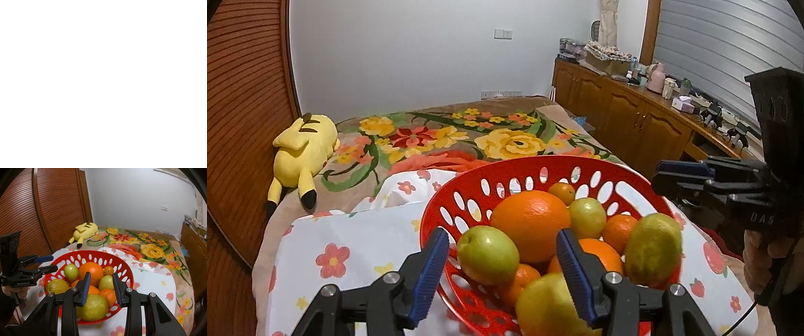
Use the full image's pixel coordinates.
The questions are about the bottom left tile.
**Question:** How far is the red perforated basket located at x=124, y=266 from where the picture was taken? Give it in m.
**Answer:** 0.210

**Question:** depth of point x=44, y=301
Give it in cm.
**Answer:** 5.1

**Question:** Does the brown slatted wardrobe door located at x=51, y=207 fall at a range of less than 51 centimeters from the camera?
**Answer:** Nope

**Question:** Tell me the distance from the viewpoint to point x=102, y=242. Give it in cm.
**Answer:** 103.8

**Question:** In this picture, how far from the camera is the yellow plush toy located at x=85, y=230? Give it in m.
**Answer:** 1.016

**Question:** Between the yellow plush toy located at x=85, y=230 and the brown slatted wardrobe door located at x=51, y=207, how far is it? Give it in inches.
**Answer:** 21.4

